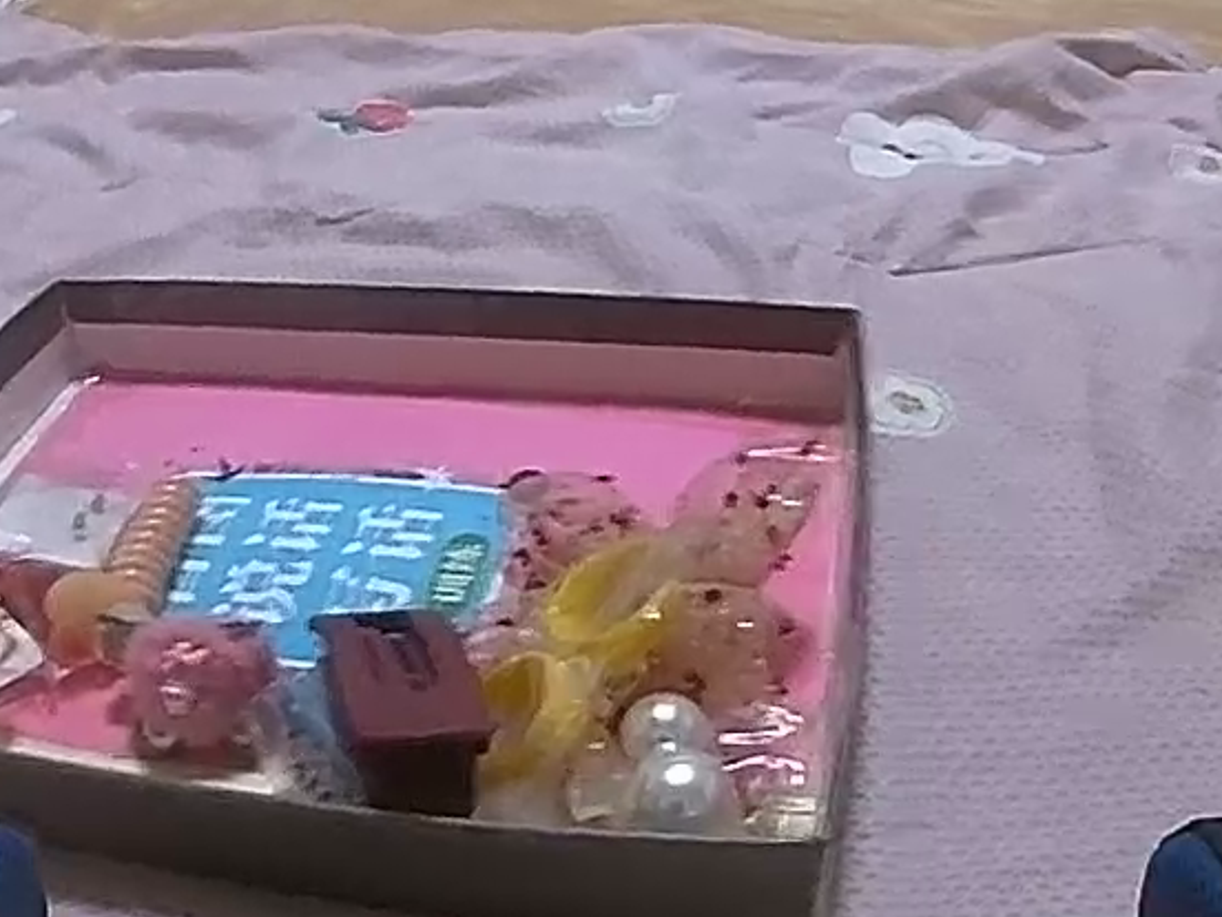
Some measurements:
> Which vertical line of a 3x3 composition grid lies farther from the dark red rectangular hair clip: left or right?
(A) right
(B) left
A
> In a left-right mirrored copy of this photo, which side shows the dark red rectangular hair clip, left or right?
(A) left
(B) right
B
